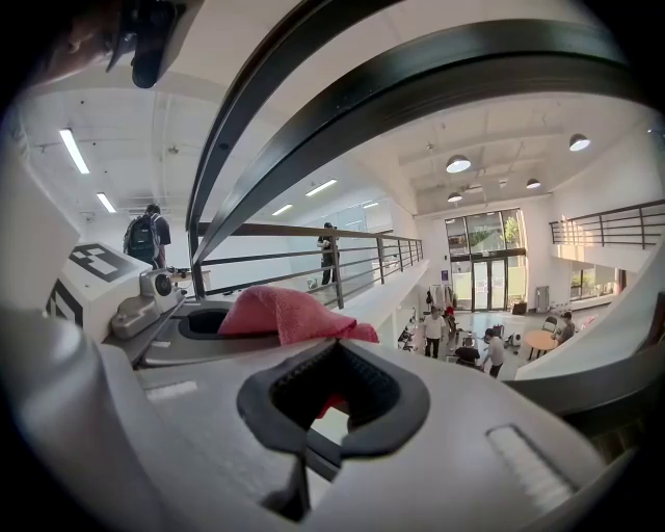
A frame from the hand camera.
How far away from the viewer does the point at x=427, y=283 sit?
approx. 21.1 ft
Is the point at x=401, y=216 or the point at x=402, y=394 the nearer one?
the point at x=402, y=394
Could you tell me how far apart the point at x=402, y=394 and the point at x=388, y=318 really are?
approx. 8.5 ft
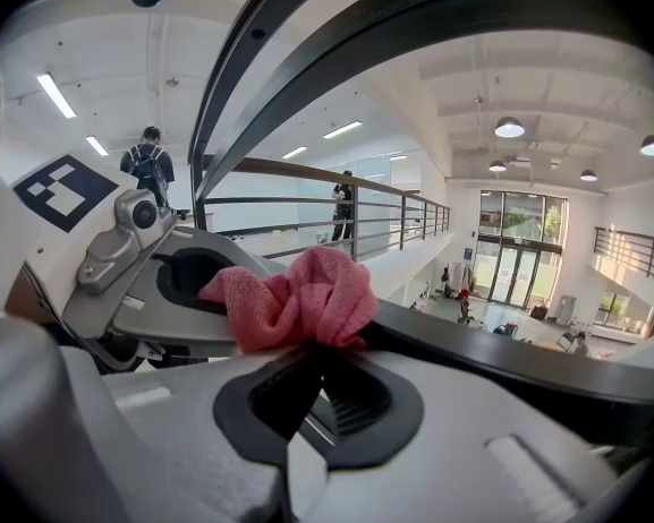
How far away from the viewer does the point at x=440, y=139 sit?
approx. 11.2 ft
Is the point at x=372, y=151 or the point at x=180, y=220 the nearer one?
the point at x=180, y=220
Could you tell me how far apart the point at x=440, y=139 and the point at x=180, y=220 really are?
approx. 18.2 ft
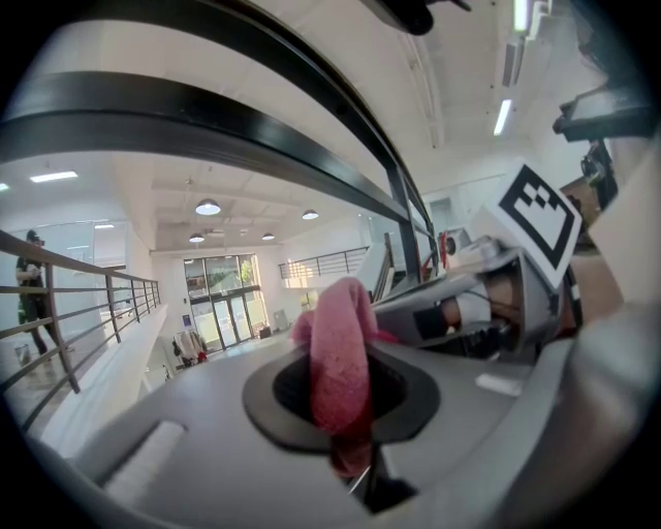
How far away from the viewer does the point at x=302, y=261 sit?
approx. 23.3 ft
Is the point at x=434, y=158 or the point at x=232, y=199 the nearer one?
the point at x=434, y=158
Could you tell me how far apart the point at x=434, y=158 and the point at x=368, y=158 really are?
approx. 6.4 ft
